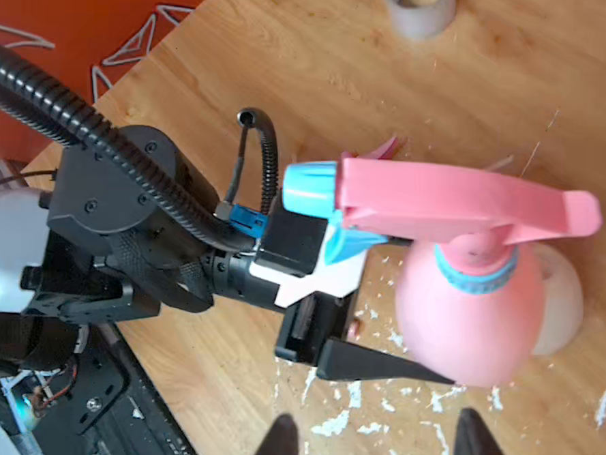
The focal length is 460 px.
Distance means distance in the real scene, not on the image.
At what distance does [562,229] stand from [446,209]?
41 mm

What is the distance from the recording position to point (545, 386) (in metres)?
0.406

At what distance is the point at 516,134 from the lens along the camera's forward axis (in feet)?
1.595

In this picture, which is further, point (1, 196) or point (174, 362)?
point (174, 362)

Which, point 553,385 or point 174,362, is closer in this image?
point 553,385

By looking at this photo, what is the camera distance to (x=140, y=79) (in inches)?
28.45

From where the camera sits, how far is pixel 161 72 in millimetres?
713

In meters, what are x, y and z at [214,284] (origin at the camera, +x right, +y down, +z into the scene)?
(-0.049, 0.030, 0.287)

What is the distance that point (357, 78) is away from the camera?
1.924 feet

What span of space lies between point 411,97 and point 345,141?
9.8 cm

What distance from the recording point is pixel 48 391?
1.943 ft

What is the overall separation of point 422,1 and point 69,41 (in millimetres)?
516

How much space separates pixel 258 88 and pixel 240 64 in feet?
0.178

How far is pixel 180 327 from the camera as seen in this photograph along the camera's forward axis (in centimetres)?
56.2

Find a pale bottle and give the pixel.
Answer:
[568, 302]

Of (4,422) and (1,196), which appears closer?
(1,196)

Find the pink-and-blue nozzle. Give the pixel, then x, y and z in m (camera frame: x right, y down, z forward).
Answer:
[446,201], at (0.044, -0.008, 0.133)

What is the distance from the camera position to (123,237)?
24.5 centimetres

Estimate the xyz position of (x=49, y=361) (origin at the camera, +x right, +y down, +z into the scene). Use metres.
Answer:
(-0.263, 0.129, 0.559)
